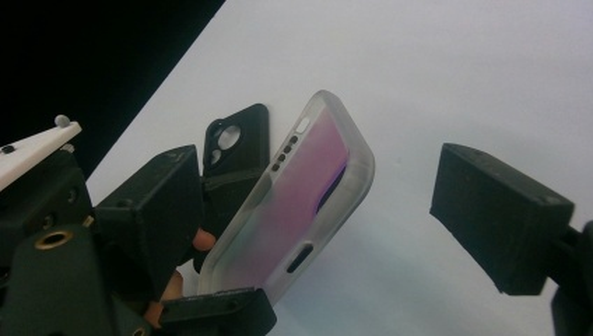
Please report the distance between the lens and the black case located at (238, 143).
11.9 inches
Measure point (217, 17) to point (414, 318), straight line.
19.6 inches
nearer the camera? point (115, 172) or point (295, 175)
point (295, 175)
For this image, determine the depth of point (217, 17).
19.3 inches
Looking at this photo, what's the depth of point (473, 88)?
8.6 inches
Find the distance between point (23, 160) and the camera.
5.0 inches
